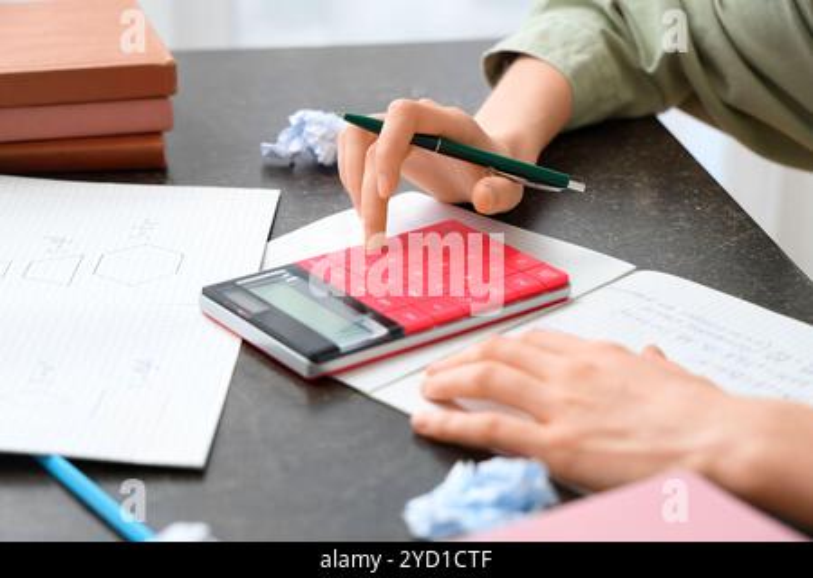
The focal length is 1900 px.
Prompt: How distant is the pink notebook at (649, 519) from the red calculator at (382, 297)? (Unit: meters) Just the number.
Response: 0.24

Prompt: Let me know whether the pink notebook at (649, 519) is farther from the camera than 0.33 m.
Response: yes

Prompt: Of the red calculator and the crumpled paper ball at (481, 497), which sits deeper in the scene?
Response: red calculator

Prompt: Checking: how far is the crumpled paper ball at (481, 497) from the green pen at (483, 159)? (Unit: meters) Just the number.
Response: 0.31

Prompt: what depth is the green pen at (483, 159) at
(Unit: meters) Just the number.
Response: 1.06

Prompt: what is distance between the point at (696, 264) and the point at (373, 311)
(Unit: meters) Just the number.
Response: 0.20

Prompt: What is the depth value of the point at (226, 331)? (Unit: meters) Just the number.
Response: 0.94

